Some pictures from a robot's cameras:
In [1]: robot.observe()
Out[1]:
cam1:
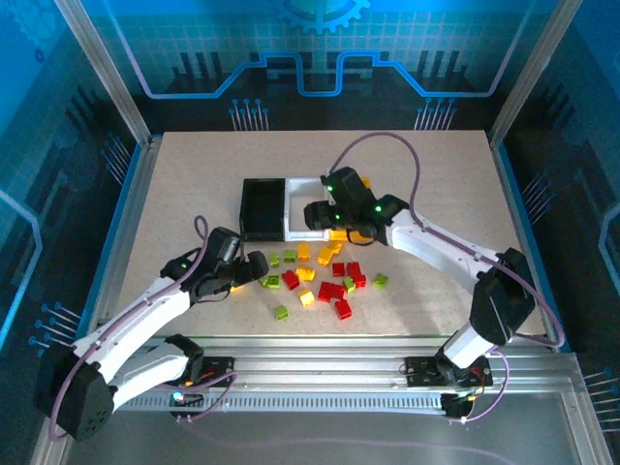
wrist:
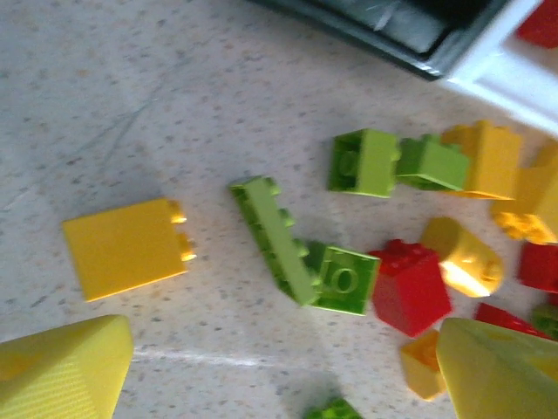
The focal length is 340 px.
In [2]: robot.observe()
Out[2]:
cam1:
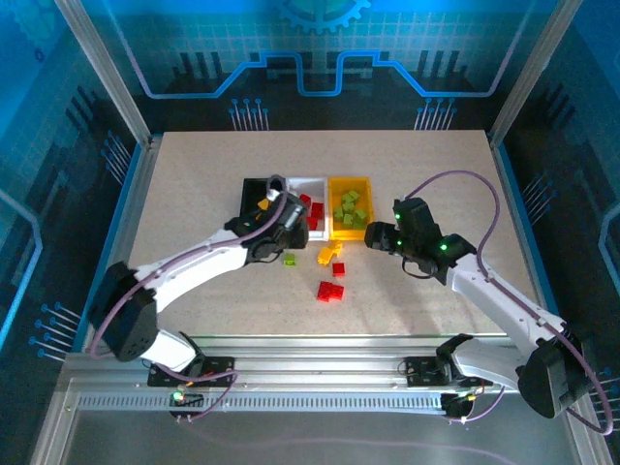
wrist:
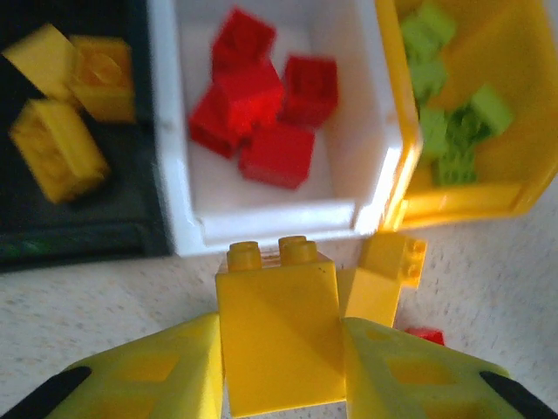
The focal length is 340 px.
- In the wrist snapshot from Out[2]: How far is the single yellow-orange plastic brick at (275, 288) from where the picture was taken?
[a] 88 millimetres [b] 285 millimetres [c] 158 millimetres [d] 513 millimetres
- a
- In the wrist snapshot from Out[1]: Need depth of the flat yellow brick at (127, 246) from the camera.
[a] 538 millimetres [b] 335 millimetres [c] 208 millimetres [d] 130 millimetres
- d
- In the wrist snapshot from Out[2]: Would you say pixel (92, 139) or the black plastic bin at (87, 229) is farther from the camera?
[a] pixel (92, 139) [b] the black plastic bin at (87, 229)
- a
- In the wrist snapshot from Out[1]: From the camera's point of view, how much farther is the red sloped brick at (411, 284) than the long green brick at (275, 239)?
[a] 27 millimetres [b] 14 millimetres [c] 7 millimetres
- a
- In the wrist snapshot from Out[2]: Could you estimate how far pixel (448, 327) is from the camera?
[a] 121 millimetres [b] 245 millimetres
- b
